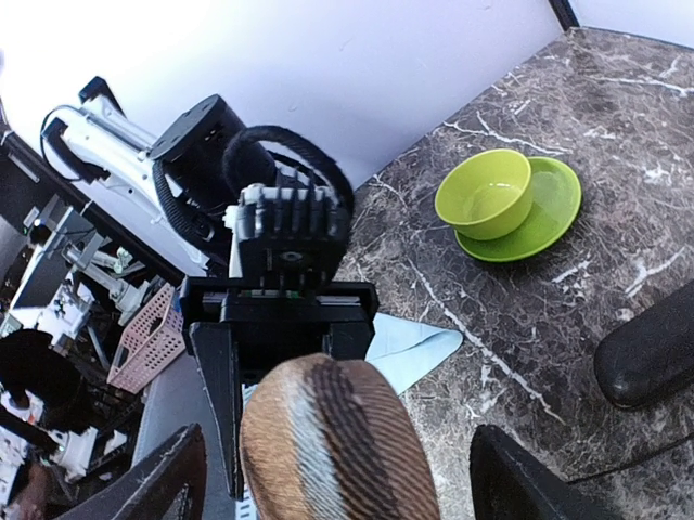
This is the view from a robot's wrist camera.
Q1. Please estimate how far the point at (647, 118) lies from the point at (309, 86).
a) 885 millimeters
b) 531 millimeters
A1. b)

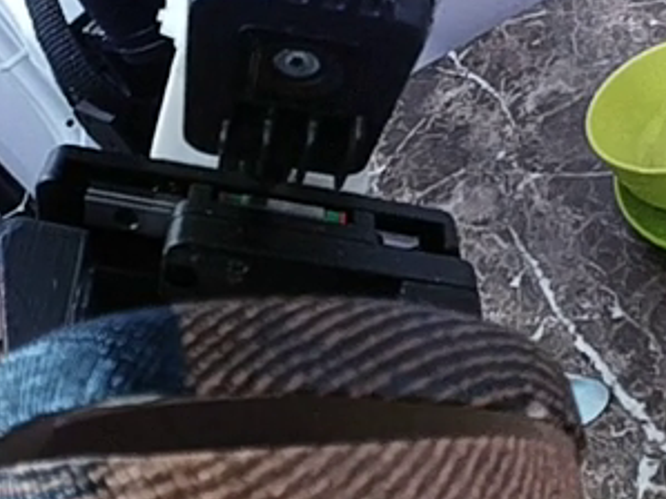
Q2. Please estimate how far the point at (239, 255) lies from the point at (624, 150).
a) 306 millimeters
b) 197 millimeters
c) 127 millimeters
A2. a)

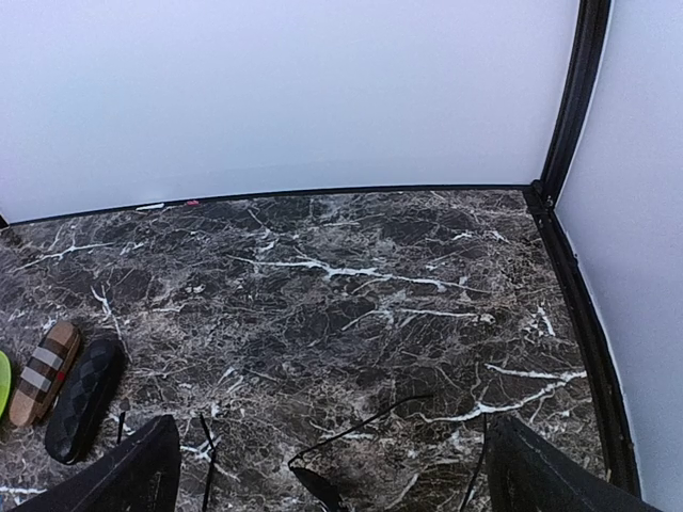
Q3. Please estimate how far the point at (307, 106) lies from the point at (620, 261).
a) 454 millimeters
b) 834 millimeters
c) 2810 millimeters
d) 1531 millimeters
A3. a)

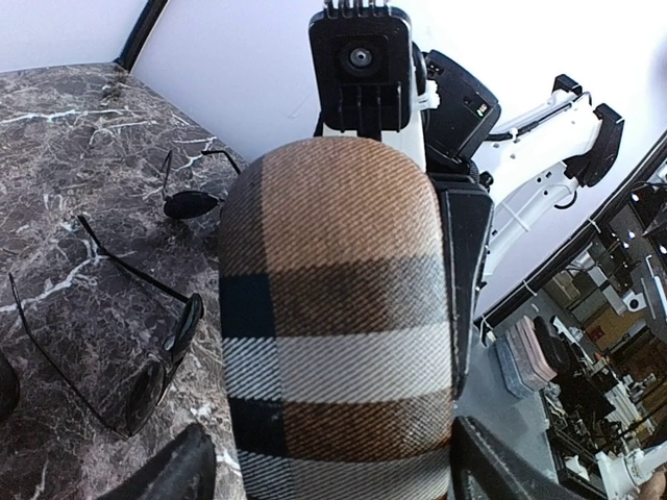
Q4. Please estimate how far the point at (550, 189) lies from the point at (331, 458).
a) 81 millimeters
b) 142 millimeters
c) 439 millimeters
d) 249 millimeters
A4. c)

